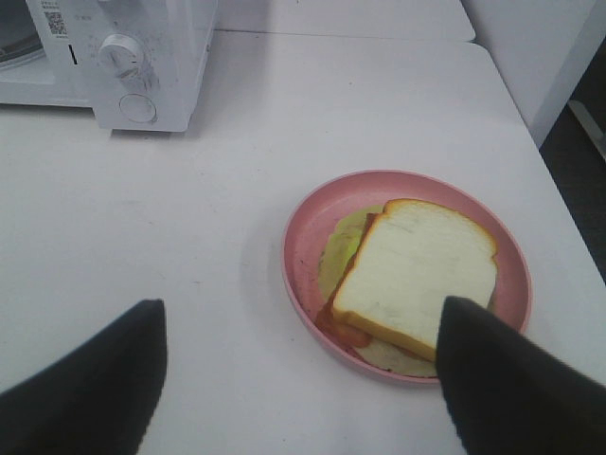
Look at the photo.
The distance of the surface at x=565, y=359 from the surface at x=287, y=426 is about 226 mm.
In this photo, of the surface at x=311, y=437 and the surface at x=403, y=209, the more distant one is the surface at x=403, y=209.
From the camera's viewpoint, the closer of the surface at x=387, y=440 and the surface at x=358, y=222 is the surface at x=387, y=440.
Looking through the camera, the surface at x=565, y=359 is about 379 mm away.
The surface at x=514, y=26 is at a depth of 621 mm.
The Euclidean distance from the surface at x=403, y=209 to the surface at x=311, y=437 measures 193 mm.
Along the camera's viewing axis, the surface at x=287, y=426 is 335 mm out.
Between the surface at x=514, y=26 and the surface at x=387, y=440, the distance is 538 mm.
